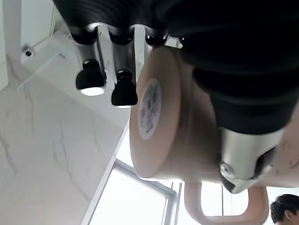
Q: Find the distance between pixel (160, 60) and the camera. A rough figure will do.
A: Approximately 11 centimetres.
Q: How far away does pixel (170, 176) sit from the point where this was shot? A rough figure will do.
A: Approximately 10 centimetres.
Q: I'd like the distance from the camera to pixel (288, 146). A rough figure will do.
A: Approximately 11 centimetres.
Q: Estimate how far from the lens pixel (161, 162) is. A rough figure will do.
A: Approximately 9 centimetres.
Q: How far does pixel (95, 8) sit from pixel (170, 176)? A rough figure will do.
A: Approximately 9 centimetres.
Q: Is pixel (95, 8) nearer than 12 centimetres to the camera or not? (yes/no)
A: Yes.
